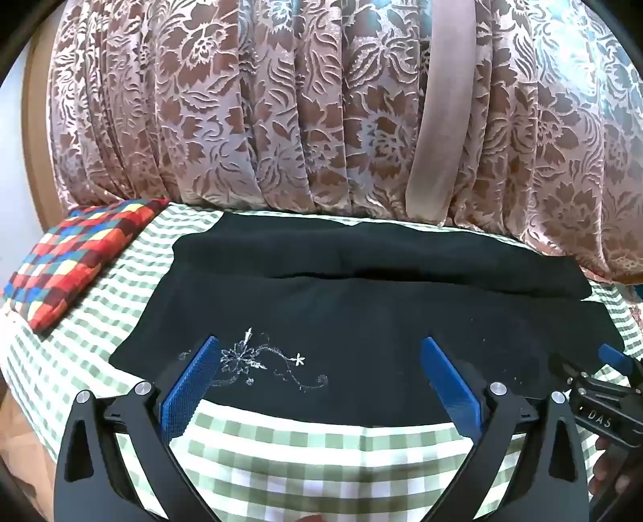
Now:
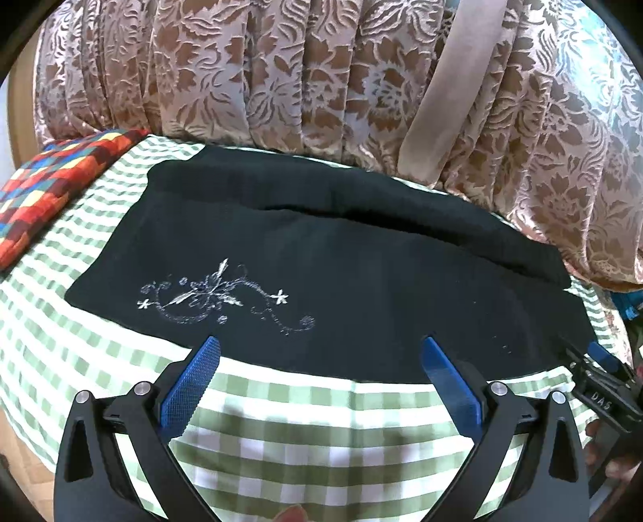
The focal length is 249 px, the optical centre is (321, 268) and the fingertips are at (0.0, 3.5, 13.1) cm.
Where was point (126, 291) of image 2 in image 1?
[164, 356]
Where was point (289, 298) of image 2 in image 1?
[306, 360]
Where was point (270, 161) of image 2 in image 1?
[281, 230]
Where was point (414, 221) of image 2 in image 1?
[421, 269]
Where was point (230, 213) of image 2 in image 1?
[249, 283]
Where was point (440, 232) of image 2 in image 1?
[446, 276]
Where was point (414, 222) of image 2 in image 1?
[420, 272]
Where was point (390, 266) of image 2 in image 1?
[398, 318]
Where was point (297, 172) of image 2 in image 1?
[306, 240]
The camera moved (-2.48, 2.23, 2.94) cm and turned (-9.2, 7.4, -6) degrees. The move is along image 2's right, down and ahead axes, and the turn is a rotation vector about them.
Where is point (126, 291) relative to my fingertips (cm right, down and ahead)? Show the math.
In image 1: (164, 356)
Lens distortion: too large to triangulate
Depth ≈ 17.7 cm
Right of the camera ≈ -18.0 cm
Down from the camera ≈ 2.1 cm
Offset = (right, down, depth) − fingertips = (-18.0, 2.1, 17.7) − (0.0, 3.5, 13.1) = (-18.0, -1.4, 4.6) cm
Is that point where the fingertips would close? no
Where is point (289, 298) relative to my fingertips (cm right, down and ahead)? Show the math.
In image 1: (306, 360)
Lens distortion: small
Without the rotation = (306, 360) rotated by (9.2, -7.4, 6) degrees = (267, 314)
Shift in x = 267 − 289 = -22 px
Pixels from centre = 267 − 321 = -54 px
Depth = (focal length × move right − pixels from centre × move ahead) ÷ shift = (249 × (-2.48) − (-54) × 2.94) ÷ (-22) = (-617.52 − (-158.76)) ÷ (-22) = -458.76 ÷ (-22) = 20.9 cm
Right of the camera = (x − centre x) × depth ÷ focal length = (289 − 321) × 20.9 ÷ 249 = -2.7 cm
Down from the camera = (y − centre y) × depth ÷ focal length = (298 − 268) × 20.9 ÷ 249 = 2.5 cm
Offset = (right, down, depth) − fingertips = (-2.7, 2.5, 20.9) − (0.0, 3.5, 13.1) = (-2.7, -1.0, 7.8) cm
Is that point where the fingertips would close? no
